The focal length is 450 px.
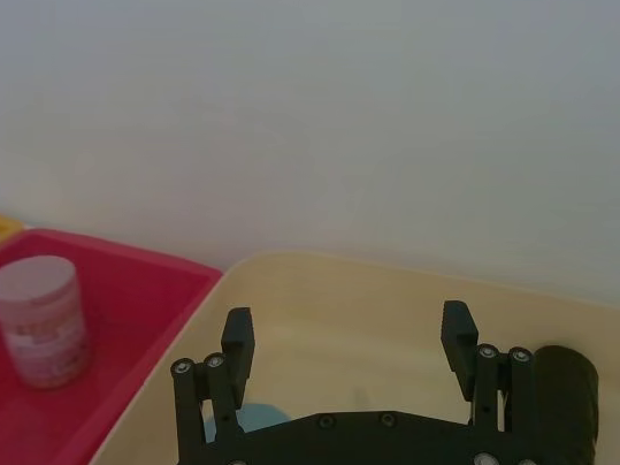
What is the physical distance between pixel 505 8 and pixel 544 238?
0.185m

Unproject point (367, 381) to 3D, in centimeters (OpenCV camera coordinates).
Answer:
(4.4, 11.5, 35.0)

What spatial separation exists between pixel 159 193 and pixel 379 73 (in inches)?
9.59

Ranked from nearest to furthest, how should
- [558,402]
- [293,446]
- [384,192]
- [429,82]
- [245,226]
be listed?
[293,446], [558,402], [429,82], [384,192], [245,226]

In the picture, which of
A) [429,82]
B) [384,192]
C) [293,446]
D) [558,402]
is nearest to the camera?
[293,446]

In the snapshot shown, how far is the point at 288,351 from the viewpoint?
369 millimetres

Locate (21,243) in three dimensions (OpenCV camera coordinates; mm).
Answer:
(-227, 8, 363)

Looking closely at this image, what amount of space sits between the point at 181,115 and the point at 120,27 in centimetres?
8.5

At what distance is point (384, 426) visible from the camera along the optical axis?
112 millimetres

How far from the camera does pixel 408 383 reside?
35.0 centimetres

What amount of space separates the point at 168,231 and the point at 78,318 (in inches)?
6.36

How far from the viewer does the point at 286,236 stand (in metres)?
0.432

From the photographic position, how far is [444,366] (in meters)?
0.366

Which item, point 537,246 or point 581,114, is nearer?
point 581,114

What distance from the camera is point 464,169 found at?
35.9cm

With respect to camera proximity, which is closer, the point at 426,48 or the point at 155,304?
the point at 426,48

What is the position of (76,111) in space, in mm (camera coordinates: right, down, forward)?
(-220, -115, 430)

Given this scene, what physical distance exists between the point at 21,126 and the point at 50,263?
0.728ft

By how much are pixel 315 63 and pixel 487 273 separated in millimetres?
233

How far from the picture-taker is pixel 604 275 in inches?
14.53

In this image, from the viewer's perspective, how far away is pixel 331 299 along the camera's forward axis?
14.61 inches

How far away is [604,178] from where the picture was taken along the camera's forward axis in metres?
0.332
